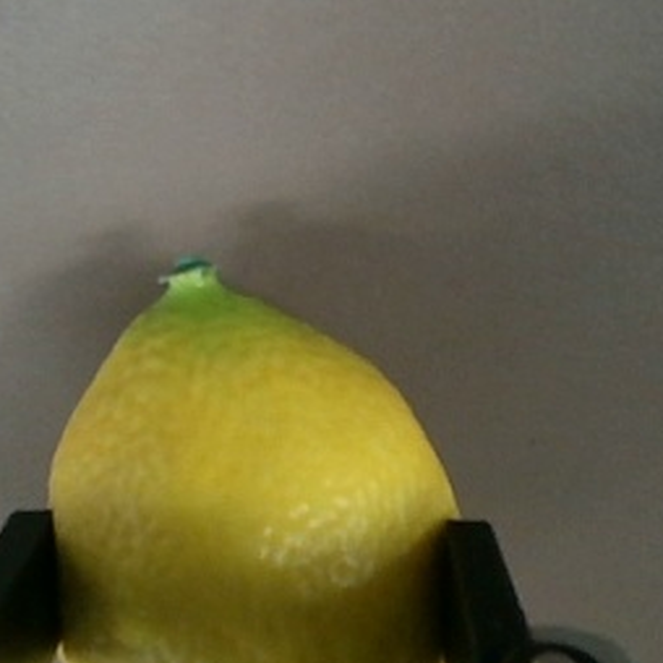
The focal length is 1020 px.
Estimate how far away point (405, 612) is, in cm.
14.6
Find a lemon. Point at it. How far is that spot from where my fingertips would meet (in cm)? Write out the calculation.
Where the fingertips would meet: pixel (250, 594), depth ≈ 16.4 cm
Lemon: pixel (249, 489), depth ≈ 14.1 cm
Ahead = object depth - fingertip depth = 14.1 - 16.4 = -2.3 cm
Right of the fingertips ≈ 0.1 cm
Down from the fingertips ≈ -2.4 cm
Distance = √(ahead² + right² + down²) = √((-2.3)² + 0.1² + (-2.4)²) = 3.3 cm
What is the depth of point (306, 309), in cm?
18.5
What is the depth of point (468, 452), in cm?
19.8
